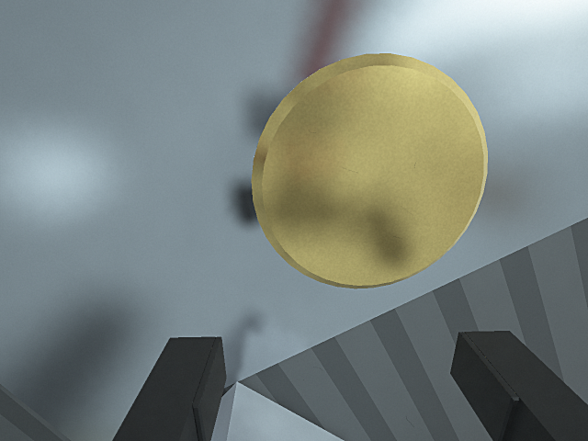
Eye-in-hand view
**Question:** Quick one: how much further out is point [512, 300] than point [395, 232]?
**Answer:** 5.5 centimeters.

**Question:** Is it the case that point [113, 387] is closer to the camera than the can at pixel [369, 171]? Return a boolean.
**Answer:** False

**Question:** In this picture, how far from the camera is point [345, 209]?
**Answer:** 10.2 centimeters.

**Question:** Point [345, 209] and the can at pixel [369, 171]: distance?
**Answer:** 1.5 centimeters.

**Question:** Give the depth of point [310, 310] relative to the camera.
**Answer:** 15.8 centimeters.

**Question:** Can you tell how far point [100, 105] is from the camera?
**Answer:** 12.0 centimeters.

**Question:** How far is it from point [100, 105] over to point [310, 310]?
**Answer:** 13.8 centimeters.

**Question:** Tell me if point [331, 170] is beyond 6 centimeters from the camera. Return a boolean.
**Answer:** True

